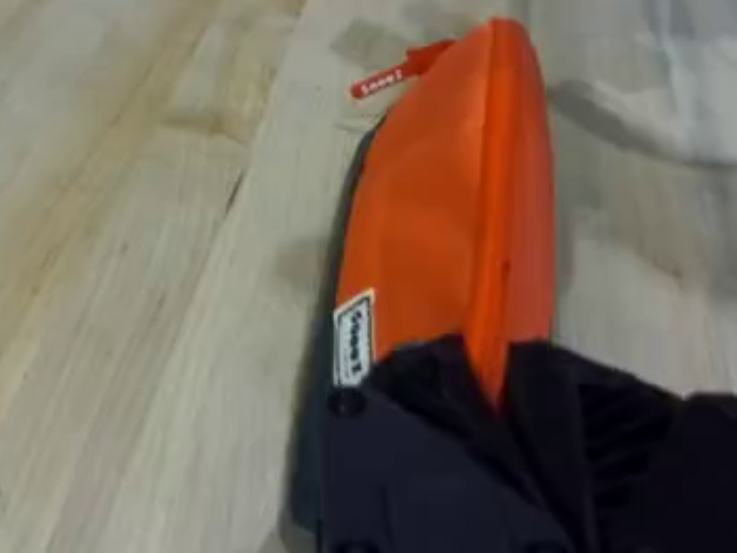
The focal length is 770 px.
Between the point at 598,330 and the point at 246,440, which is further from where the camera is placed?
the point at 598,330

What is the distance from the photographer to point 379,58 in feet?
1.425

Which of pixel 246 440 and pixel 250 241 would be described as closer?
pixel 246 440

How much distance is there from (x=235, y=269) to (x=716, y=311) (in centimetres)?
21.9

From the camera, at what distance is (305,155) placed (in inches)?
14.52

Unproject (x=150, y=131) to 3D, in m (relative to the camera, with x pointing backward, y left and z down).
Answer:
(-0.354, 0.102, -0.068)

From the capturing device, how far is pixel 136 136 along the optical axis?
13.78 inches

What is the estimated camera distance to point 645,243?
0.383 m

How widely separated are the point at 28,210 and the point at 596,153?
0.287 metres

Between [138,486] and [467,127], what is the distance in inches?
6.14

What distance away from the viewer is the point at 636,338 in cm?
34.1

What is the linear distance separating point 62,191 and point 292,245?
10.1 cm

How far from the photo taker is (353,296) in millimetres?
251

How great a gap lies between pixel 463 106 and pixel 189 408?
0.456ft

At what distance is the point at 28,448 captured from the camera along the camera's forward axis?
0.803 ft

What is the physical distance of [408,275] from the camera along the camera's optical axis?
232 millimetres

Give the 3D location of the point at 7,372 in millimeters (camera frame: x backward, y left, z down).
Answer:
(-260, 127, 34)

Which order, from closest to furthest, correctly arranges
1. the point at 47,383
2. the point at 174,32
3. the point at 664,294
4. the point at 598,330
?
the point at 47,383 < the point at 598,330 < the point at 664,294 < the point at 174,32

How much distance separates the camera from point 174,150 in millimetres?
350

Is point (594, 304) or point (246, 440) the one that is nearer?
point (246, 440)

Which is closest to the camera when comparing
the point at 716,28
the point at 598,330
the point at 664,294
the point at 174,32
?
the point at 598,330

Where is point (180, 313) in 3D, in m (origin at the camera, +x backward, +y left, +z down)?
(-0.294, 0.073, 0.014)

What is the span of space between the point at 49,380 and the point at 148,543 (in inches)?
2.74
